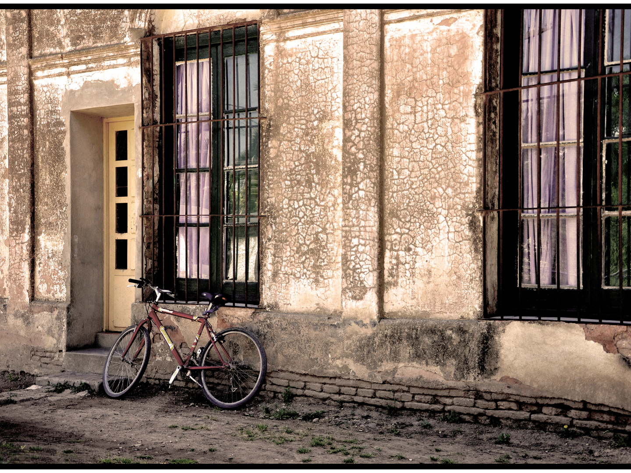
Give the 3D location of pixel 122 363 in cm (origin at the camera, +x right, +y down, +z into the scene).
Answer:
(-192, 126, 569)

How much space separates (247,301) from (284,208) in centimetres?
102

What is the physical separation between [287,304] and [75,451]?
214cm

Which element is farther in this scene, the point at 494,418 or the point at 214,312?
the point at 214,312

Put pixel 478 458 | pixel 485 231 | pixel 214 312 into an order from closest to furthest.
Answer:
pixel 478 458, pixel 485 231, pixel 214 312

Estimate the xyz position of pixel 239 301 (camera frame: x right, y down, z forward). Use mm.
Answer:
(-771, 656, 5776)

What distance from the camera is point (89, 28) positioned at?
6.36 meters

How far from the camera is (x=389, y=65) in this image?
4.92 metres

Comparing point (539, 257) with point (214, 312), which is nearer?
point (539, 257)

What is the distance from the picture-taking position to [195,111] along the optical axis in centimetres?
609

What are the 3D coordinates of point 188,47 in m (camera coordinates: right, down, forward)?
(-1.34, -1.99, 6.04)

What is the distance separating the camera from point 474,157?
4633 mm

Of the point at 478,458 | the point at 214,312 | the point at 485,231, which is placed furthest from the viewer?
the point at 214,312

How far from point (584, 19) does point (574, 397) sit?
9.50ft

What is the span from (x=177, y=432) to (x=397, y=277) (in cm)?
218

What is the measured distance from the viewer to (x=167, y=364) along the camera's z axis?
5.84 meters

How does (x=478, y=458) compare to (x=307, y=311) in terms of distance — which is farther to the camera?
(x=307, y=311)

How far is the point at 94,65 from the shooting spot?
6354 mm

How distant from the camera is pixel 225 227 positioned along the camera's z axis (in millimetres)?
5874

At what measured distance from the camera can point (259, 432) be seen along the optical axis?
174 inches

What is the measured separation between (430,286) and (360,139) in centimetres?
139

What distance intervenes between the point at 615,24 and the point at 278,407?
412 cm

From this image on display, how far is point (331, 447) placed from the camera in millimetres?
4051
